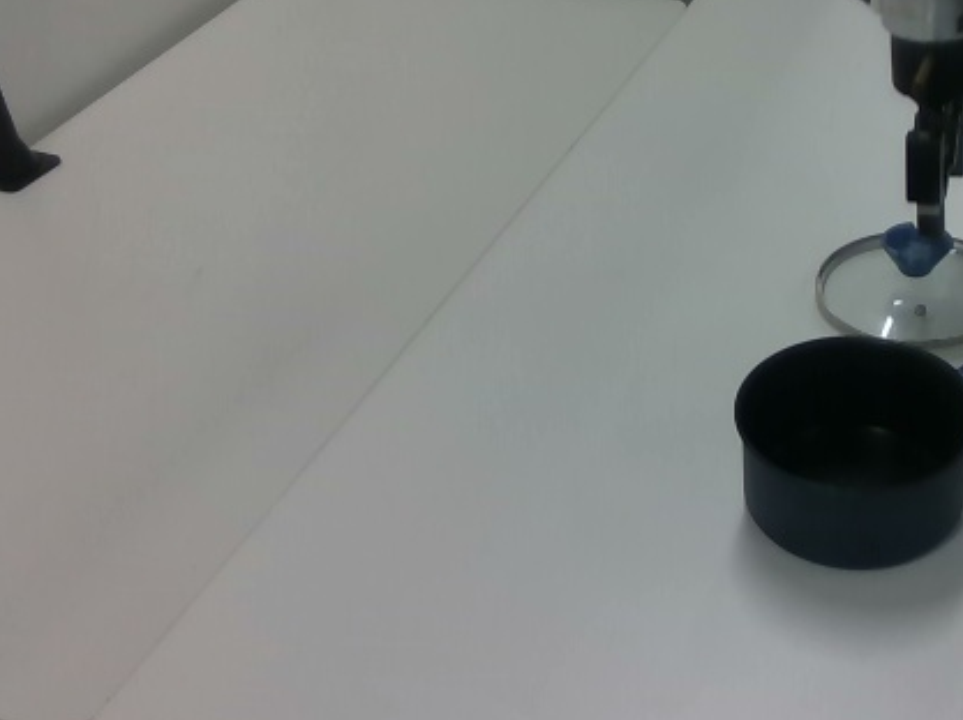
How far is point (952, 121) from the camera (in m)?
1.108
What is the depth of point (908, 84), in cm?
108.5
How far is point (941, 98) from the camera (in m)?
1.079
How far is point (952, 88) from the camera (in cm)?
107.5
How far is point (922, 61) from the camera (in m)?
1.066
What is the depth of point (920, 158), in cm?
108.0
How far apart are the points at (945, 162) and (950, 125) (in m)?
0.030
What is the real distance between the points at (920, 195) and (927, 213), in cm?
3.0
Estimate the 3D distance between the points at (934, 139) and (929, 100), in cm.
3.5
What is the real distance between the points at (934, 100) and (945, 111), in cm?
1.6
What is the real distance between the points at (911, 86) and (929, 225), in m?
0.115
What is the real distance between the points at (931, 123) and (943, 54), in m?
0.058
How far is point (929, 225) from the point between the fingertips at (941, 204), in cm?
5.6
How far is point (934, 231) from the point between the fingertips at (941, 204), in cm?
5.7
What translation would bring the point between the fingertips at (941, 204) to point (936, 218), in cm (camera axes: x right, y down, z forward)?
-1.5, 1.6, -5.7
